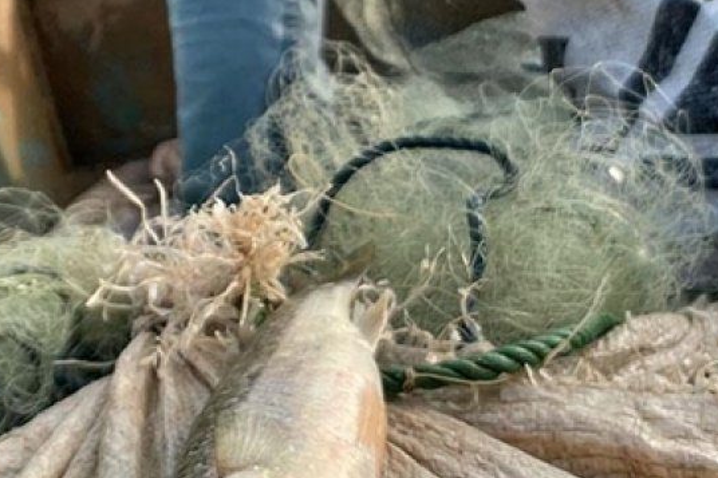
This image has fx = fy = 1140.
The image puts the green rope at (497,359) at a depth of 56.0 centimetres.
